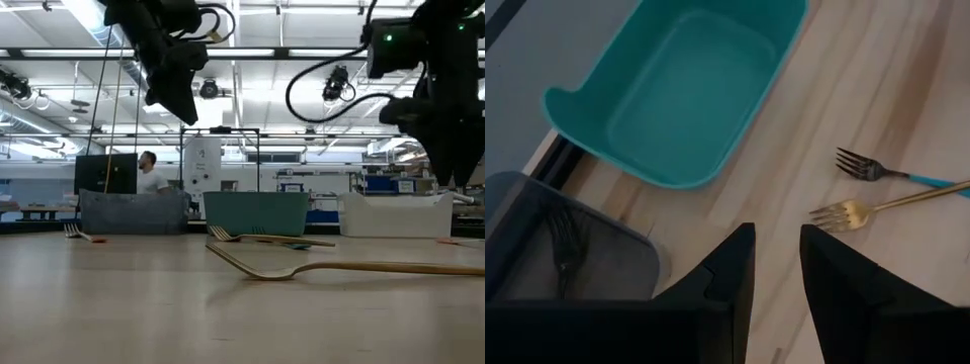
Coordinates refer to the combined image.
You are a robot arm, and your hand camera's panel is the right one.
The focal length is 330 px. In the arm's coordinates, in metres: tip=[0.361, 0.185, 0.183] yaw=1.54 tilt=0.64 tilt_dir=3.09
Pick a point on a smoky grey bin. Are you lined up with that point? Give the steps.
Smoky grey bin: at (489, 243)
Where the gripper would land if lowered straight down: (763, 267)
Offset right in the image ~ -0.208 m
Offset up in the image ~ 0.015 m
Image right, in the arm's axes = (cos(yaw), sin(yaw)) = (cos(1.54), sin(1.54)) = (0.031, 1.000)
Image up, in the arm's axes = (-sin(yaw), cos(yaw)) = (-1.000, 0.031)
Move = offset right * image right + offset up * image up = -0.208 * (0.031, 1.000) + 0.015 * (-1.000, 0.031) = (-0.021, -0.208) m
Goal = tip + move = (0.361, 0.185) + (-0.021, -0.208) = (0.340, -0.023) m
Distance to move = sqrt((-0.021)**2 + (-0.208)**2) = 0.209 m
Lined up (within 0.02 m)? 0.209 >= 0.02, so no
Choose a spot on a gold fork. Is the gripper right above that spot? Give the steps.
Gold fork: at (883, 205)
Where the gripper would land if lowered straight down: (763, 267)
Offset right in the image ~ 0.113 m
Offset up in the image ~ 0.057 m
Image right, in the arm's axes = (cos(yaw), sin(yaw)) = (cos(1.54), sin(1.54)) = (0.031, 1.000)
Image up, in the arm's axes = (-sin(yaw), cos(yaw)) = (-1.000, 0.031)
Move = offset right * image right + offset up * image up = 0.113 * (0.031, 1.000) + 0.057 * (-1.000, 0.031) = (-0.053, 0.115) m
Goal = tip + move = (0.361, 0.185) + (-0.053, 0.115) = (0.308, 0.300) m
Distance to move = sqrt((-0.053)**2 + 0.115**2) = 0.127 m
Lined up (within 0.02 m)? 0.127 >= 0.02, so no
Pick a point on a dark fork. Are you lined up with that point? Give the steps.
Dark fork: at (565, 243)
Where the gripper would land if lowered straight down: (763, 267)
Offset right in the image ~ -0.174 m
Offset up in the image ~ 0.019 m
Image right, in the arm's axes = (cos(yaw), sin(yaw)) = (cos(1.54), sin(1.54)) = (0.031, 1.000)
Image up, in the arm's axes = (-sin(yaw), cos(yaw)) = (-1.000, 0.031)
Move = offset right * image right + offset up * image up = -0.174 * (0.031, 1.000) + 0.019 * (-1.000, 0.031) = (-0.024, -0.173) m
Goal = tip + move = (0.361, 0.185) + (-0.024, -0.173) = (0.337, 0.012) m
Distance to move = sqrt((-0.024)**2 + (-0.173)**2) = 0.175 m
Lined up (within 0.02 m)? 0.175 >= 0.02, so no
